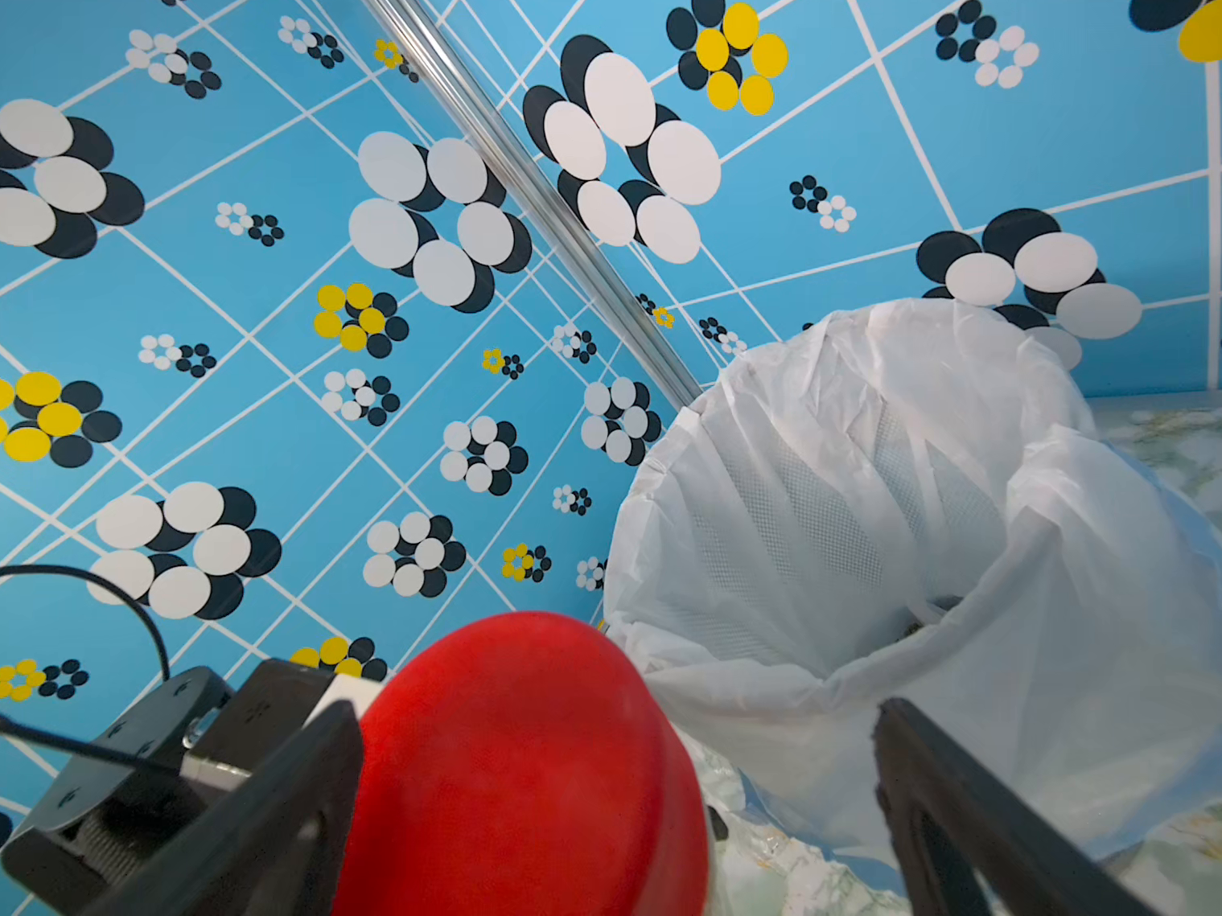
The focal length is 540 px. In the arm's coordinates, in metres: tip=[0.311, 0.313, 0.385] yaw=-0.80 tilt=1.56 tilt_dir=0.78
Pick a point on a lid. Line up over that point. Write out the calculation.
Lid: at (528, 771)
Spot straight below the gripper: (607, 730)
Offset right in the image ≈ -0.011 m
Offset up in the image ≈ -0.007 m
Image right, in the arm's axes = (cos(yaw), sin(yaw)) = (cos(-0.80), sin(-0.80)) = (0.697, -0.717)
Image up, in the arm's axes = (-sin(yaw), cos(yaw)) = (0.717, 0.697)
Move = offset right * image right + offset up * image up = -0.011 * (0.697, -0.717) + (-0.007) * (0.717, 0.697) = (-0.013, 0.003) m
New position = tip + move = (0.311, 0.313) + (-0.013, 0.003) = (0.298, 0.316) m
Length of the move = sqrt((-0.013)^2 + 0.003^2) = 0.013 m
Lined up before the move (within 0.02 m)? 0.013 < 0.02, so yes
